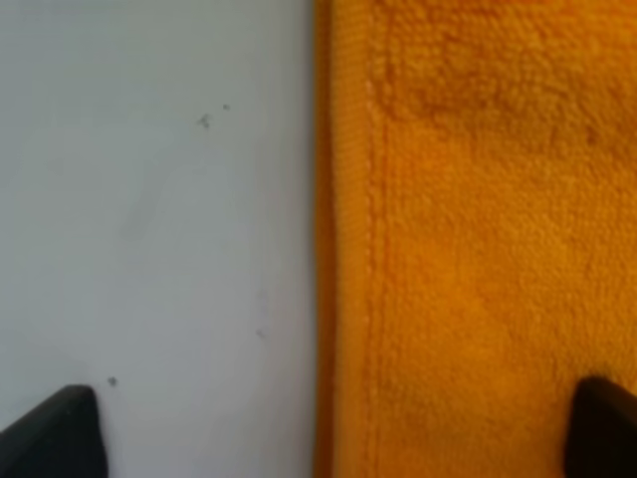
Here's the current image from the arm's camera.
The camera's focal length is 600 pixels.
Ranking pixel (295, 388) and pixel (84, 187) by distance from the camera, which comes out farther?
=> pixel (295, 388)
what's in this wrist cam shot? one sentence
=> An orange towel with a stitched edge lies on a scuffed white surface, with dark gripper tips showing at the bottom corners.
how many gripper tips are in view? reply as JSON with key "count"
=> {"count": 2}
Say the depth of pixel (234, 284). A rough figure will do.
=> 113 mm
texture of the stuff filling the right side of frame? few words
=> fuzzy, looped terry pile
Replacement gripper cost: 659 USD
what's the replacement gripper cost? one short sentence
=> The replacement gripper costs 659 USD.
